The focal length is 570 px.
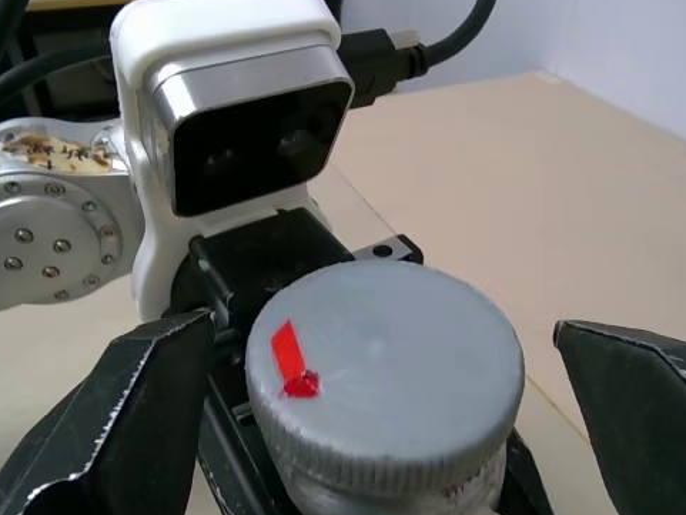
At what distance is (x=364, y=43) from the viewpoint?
138 millimetres

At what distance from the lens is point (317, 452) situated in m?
0.082

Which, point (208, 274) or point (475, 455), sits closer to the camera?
point (475, 455)

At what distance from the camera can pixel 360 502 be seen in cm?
8.5

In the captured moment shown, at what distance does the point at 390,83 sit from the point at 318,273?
61 millimetres

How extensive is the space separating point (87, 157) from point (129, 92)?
6.8cm

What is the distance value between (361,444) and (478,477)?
0.023 meters

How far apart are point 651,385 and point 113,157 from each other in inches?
6.40

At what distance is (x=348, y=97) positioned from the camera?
0.125 metres

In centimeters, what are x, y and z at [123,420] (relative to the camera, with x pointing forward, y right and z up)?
(6.3, -2.5, -1.8)

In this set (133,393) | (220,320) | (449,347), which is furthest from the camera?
(220,320)

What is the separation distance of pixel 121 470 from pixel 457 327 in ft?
0.196

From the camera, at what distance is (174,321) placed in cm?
8.5

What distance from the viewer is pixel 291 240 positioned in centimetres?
15.2

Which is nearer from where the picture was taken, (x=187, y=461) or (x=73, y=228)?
(x=187, y=461)

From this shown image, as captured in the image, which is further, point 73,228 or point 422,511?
point 73,228

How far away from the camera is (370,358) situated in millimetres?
94

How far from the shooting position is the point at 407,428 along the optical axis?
0.275 ft

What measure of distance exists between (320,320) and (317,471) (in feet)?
0.091

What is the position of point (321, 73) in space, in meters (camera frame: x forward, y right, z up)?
(0.117, -0.004, 0.038)

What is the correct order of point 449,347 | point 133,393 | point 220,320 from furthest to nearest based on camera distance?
point 220,320
point 449,347
point 133,393

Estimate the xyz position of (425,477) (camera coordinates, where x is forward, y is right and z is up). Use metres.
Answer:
(0.079, 0.012, -0.031)

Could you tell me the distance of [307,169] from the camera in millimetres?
143
